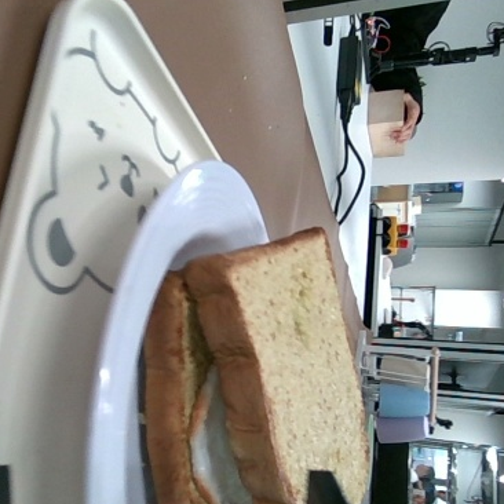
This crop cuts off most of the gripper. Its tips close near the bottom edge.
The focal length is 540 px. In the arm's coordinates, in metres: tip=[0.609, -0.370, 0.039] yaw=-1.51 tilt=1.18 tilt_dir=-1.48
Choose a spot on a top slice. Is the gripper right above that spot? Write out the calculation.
Top slice: pixel (267, 300)
Going straight down, the gripper lands at: (43, 481)
Error right in the image ≈ 0.060 m
Error up in the image ≈ 0.058 m
Image right, in the arm's axes = (cos(yaw), sin(yaw)) = (cos(-1.51), sin(-1.51)) = (0.061, -0.998)
Image up, in the arm's axes = (-sin(yaw), cos(yaw)) = (0.998, 0.061)
Move = error right * image right + error up * image up = 0.060 * (0.061, -0.998) + 0.058 * (0.998, 0.061) = (0.062, -0.056) m
Goal = tip + move = (0.609, -0.370) + (0.062, -0.056) = (0.671, -0.426) m
Length of the move = sqrt(0.062^2 + (-0.056)^2) = 0.084 m
Lined up (within 0.02 m)? 0.084 >= 0.02, so no
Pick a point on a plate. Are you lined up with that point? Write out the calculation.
Plate: pixel (207, 214)
Going straight down, the gripper lands at: (43, 481)
Error right in the image ≈ 0.057 m
Error up in the image ≈ 0.093 m
Image right, in the arm's axes = (cos(yaw), sin(yaw)) = (cos(-1.51), sin(-1.51)) = (0.061, -0.998)
Image up, in the arm's axes = (-sin(yaw), cos(yaw)) = (0.998, 0.061)
Move = error right * image right + error up * image up = 0.057 * (0.061, -0.998) + 0.093 * (0.998, 0.061) = (0.096, -0.051) m
Goal = tip + move = (0.609, -0.370) + (0.096, -0.051) = (0.705, -0.421) m
Length of the move = sqrt(0.096^2 + (-0.051)^2) = 0.109 m
Lined up (within 0.02 m)? 0.109 >= 0.02, so no
